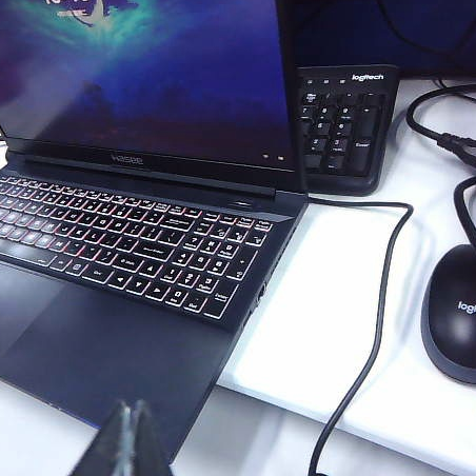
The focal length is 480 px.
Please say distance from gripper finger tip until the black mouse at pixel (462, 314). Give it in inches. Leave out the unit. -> 9.7
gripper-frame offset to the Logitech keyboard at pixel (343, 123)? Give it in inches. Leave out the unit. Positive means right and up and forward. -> (6.3, -2.9, 14.6)
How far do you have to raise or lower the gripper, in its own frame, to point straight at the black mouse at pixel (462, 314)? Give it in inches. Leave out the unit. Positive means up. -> -4.1
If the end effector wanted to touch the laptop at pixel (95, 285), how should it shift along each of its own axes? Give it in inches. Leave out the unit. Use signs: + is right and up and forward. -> (-2.3, -6.3, 9.2)
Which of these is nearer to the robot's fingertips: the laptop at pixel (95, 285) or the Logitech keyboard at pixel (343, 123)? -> laptop
